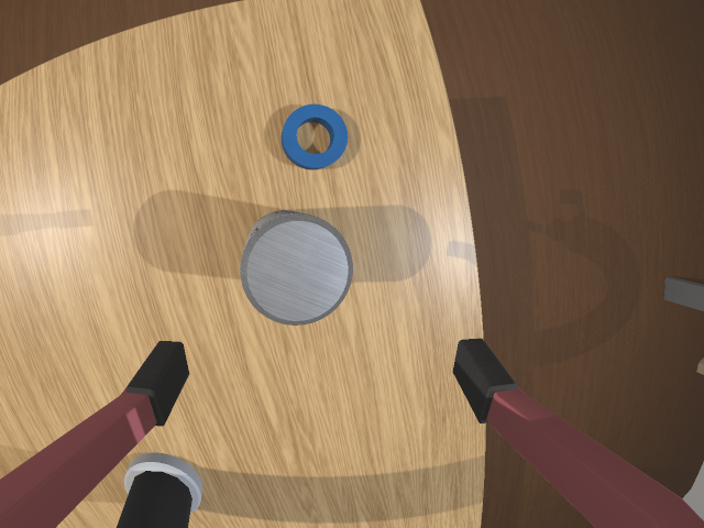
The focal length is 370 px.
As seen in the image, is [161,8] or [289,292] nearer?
[289,292]

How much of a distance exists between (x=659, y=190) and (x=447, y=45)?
1466 mm

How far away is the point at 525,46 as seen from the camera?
1179 millimetres

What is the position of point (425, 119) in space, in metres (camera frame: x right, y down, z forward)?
(0.073, -0.140, 0.336)

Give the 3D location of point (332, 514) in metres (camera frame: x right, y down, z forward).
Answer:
(-0.018, 0.314, 0.389)

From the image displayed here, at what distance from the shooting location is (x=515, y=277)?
1309 millimetres

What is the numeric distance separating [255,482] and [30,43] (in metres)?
1.44

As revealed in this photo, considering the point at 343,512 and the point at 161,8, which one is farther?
the point at 161,8

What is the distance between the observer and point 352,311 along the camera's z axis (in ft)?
1.14

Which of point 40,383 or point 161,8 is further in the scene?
point 161,8

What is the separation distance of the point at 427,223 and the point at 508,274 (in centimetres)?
107.9

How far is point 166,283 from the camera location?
301 millimetres

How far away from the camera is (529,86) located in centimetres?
120.7

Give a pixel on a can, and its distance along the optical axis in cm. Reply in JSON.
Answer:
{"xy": [295, 267], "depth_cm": 20.5}

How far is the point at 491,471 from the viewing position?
4.849ft

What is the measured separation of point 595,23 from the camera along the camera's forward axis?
1.26 meters

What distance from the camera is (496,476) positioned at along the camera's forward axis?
149.8cm

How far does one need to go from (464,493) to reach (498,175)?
42.30 inches
